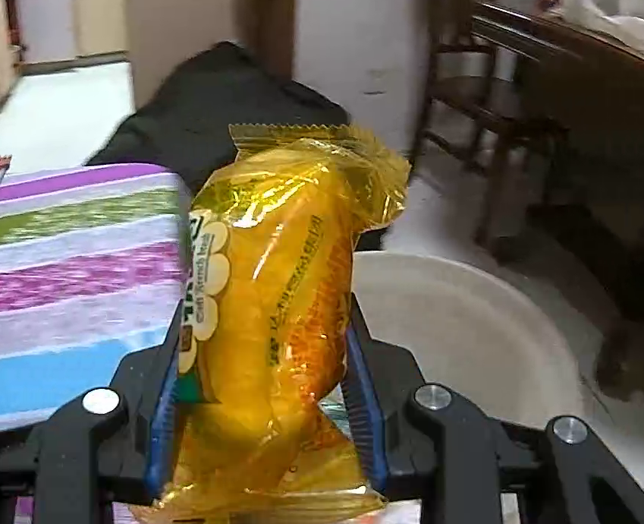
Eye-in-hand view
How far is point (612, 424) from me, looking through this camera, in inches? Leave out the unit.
35.0
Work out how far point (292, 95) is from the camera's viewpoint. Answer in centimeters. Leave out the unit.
144.3
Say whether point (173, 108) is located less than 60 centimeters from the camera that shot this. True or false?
false
